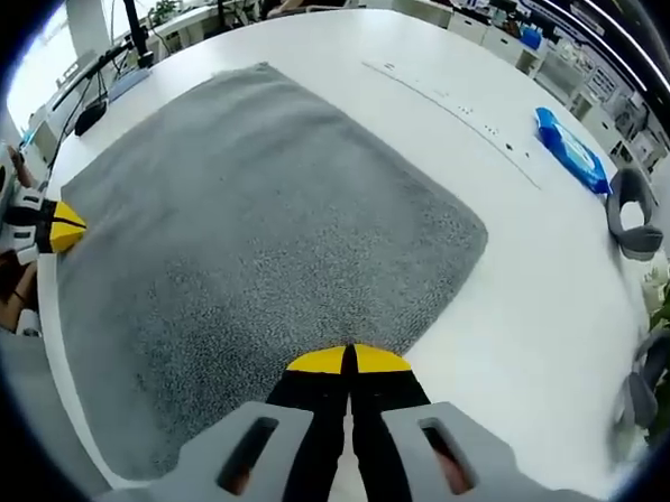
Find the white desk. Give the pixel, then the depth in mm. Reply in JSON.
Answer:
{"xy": [532, 271], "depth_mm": 145}

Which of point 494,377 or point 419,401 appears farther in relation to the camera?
point 494,377

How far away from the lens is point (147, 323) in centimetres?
11.7

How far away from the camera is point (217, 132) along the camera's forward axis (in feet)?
0.590

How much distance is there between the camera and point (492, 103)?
24.8 centimetres

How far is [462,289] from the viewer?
13.8cm

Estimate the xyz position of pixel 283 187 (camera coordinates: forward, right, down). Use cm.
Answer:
(15.6, -3.6, -4.3)

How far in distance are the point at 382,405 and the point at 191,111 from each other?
0.993ft

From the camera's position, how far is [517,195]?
17.5 centimetres

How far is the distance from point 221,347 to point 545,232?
28.1 centimetres

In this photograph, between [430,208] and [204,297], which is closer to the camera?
[204,297]

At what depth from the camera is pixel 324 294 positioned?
13.0cm

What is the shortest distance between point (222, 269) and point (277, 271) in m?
0.036

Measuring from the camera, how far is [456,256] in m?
0.136

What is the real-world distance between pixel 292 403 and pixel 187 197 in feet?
0.524

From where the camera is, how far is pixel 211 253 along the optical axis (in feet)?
0.452

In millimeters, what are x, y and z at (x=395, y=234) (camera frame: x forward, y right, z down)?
(142, 37, -10)

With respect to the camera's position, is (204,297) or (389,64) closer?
(204,297)
